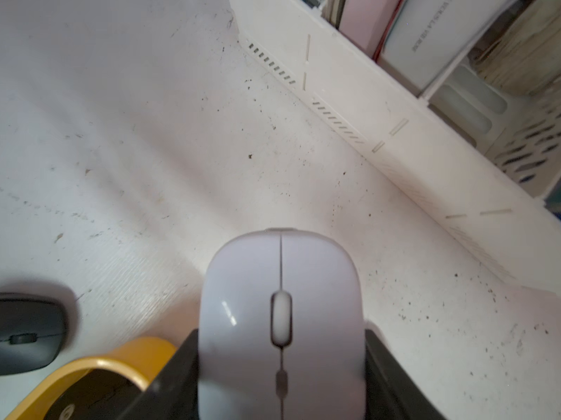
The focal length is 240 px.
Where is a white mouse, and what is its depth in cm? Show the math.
Position in the image: (282, 346)
Endpoints: (200, 324), (363, 324)
Size in pixels = 363 - 200 = 163 px
Physical size ≈ 5.7 cm
Distance from the camera = focal length · physical size / size in pixels = 240 · 5.7 / 163 = 8.4 cm
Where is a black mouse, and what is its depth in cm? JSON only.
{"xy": [14, 326], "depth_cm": 19.2}
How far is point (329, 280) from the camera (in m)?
0.083
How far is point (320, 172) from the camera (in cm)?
22.0
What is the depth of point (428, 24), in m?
0.138
